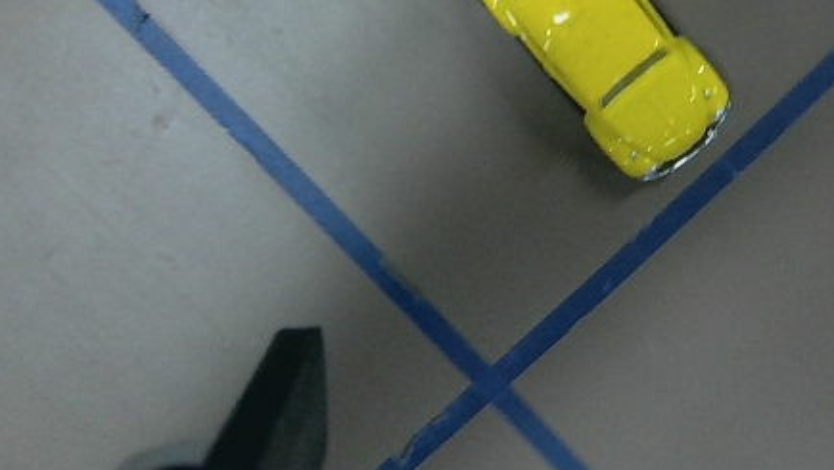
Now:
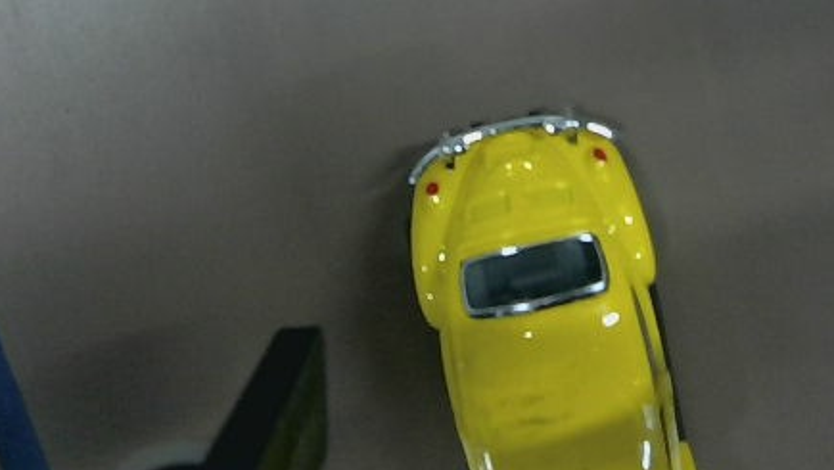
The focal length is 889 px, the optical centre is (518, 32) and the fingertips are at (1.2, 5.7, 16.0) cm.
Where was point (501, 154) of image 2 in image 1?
out of view
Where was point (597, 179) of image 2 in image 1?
out of view
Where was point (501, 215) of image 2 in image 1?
out of view
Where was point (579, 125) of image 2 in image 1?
out of view
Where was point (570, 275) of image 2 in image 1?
out of view
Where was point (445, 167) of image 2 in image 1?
out of view
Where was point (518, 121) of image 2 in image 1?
out of view
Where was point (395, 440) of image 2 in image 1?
[524, 116]
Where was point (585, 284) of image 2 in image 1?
out of view
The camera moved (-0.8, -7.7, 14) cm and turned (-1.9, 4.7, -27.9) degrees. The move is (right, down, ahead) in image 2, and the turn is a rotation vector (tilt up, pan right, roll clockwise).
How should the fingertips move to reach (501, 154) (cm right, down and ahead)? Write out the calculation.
In image 1: out of view, so can't triangulate
Depth ≈ 17.1 cm
Right of the camera = (x - centre x) * depth / focal length = (501 - 518) * 17.1 / 889 = -0.3 cm
Down from the camera = (y - centre y) * depth / focal length = (154 - 32) * 17.1 / 889 = 2.3 cm
Offset = (right, down, depth) - fingertips = (-0.3, 2.3, 17.1) - (1.2, 5.7, 16.0) = (-1.5, -3.4, 1.1) cm
Between the fingers? no
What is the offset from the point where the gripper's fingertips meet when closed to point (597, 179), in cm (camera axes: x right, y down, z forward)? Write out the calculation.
In image 1: out of view, so can't triangulate
Depth ≈ 16.9 cm
Right of the camera = (x - centre x) * depth / focal length = (597 - 518) * 16.9 / 889 = 1.5 cm
Down from the camera = (y - centre y) * depth / focal length = (179 - 32) * 16.9 / 889 = 2.8 cm
Offset = (right, down, depth) - fingertips = (1.5, 2.8, 16.9) - (1.2, 5.7, 16.0) = (0.3, -2.9, 0.9) cm
Between the fingers? no
